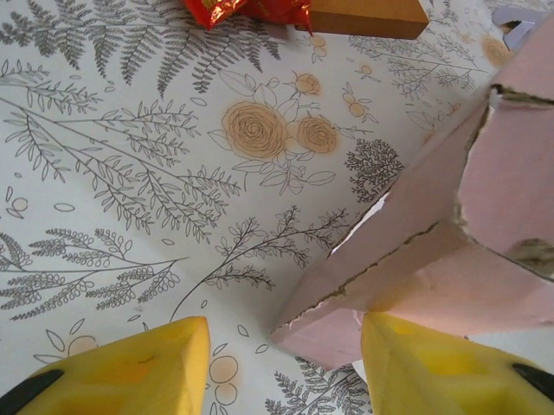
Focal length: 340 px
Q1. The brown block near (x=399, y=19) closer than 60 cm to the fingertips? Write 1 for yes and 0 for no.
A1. 1

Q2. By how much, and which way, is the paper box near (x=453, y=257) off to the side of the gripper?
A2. 1.3 in to the right

